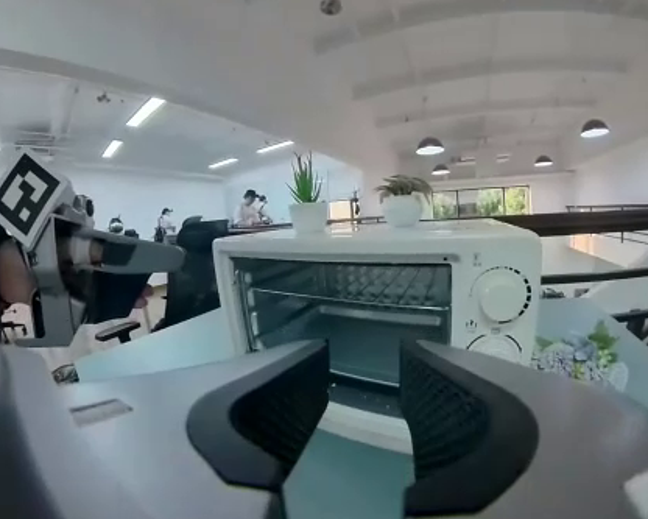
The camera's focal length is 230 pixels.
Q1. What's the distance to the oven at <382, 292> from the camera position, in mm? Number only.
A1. 505

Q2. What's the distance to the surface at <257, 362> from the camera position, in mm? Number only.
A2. 89

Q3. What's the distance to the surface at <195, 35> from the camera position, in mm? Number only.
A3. 1453

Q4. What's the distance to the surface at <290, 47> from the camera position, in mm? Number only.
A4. 2414

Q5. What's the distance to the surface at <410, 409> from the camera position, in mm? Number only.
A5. 100

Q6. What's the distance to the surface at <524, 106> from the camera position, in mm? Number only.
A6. 2984

